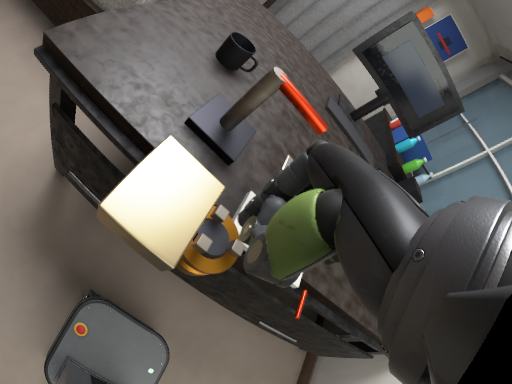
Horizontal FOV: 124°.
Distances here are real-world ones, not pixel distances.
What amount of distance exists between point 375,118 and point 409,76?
1.24m

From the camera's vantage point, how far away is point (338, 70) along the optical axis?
274.5cm

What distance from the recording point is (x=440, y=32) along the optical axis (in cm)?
172.4

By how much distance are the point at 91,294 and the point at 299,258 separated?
0.97 m

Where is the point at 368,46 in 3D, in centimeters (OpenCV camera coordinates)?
(61.9, -80.1, 102.4)

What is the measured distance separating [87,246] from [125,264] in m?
0.20

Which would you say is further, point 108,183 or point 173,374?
point 173,374

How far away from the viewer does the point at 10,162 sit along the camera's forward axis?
2.164ft

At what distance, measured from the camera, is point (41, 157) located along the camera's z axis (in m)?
0.78

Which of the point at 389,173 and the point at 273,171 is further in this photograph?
the point at 389,173

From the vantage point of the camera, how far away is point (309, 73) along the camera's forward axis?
1.16m

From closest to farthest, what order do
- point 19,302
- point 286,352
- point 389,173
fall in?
point 19,302
point 286,352
point 389,173

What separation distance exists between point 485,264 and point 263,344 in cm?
149.8

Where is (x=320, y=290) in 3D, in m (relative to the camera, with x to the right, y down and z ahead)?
(0.174, 0.266, 0.583)

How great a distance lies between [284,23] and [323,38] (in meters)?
0.53

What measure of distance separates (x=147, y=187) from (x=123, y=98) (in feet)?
1.17

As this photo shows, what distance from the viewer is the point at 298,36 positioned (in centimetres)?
249.2

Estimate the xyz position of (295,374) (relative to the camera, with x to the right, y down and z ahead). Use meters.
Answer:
(0.271, 1.253, 1.266)

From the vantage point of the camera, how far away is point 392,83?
42.90 inches

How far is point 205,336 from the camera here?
1.03 meters

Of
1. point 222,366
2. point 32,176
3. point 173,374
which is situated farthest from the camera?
point 222,366

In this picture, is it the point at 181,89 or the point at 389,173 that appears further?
the point at 389,173

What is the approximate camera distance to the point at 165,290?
1006mm
